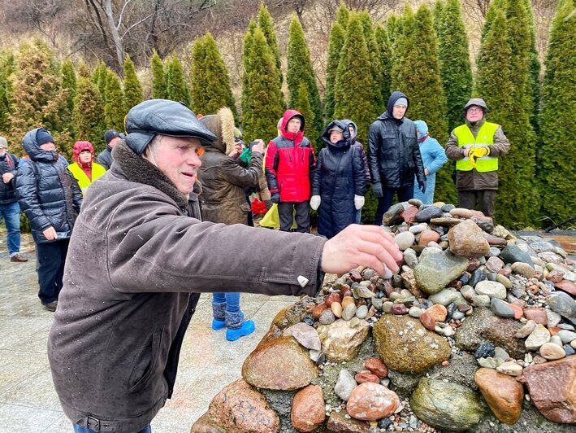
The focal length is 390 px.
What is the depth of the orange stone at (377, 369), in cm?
236.3
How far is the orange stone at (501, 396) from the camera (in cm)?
206.8
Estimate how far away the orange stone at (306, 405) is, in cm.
227.5
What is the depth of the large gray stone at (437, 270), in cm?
252.5
